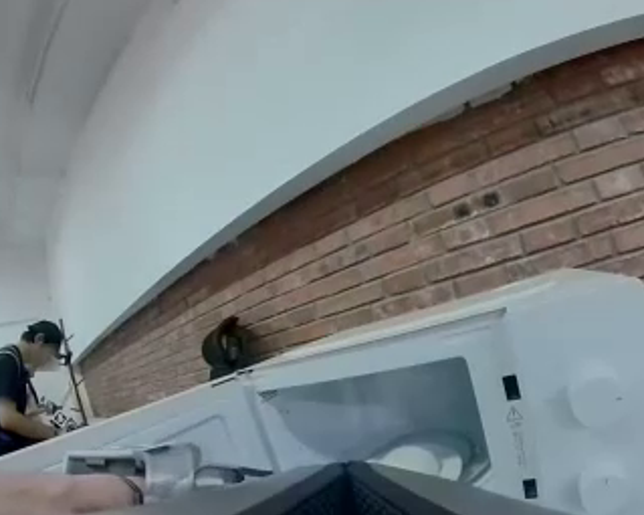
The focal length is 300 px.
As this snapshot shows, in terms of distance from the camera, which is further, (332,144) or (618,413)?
(332,144)

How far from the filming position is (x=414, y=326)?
0.861 ft

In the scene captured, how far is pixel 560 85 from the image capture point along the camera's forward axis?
0.560 metres

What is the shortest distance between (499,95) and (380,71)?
0.943 ft

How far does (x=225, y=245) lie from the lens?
1231 millimetres

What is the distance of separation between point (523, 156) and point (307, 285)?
704mm

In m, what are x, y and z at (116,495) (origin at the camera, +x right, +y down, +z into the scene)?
(-0.119, 0.124, 0.121)

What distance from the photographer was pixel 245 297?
45.84 inches

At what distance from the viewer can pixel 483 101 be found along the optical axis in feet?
2.183

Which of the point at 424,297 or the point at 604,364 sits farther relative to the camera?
the point at 424,297

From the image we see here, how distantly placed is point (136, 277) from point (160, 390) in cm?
75.2

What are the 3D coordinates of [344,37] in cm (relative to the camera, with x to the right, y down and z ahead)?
(4.6, -58.4, 74.5)

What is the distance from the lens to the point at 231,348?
1047 mm

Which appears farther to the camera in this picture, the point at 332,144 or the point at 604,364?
the point at 332,144

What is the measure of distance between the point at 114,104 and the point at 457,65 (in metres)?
2.067

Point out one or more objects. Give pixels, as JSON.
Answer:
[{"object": "dish", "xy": [426, 461]}]

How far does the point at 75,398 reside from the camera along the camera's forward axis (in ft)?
9.171

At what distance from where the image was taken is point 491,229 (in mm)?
660
